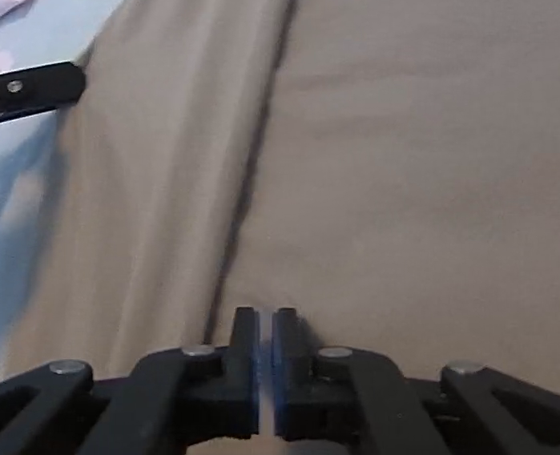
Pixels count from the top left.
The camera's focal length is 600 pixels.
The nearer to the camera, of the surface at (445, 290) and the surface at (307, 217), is the surface at (445, 290).
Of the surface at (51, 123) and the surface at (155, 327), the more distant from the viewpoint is the surface at (51, 123).
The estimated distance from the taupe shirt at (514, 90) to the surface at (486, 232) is 44 millimetres.
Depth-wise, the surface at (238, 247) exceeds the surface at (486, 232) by 41 millimetres.
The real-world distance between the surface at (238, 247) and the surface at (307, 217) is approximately 25 millimetres.
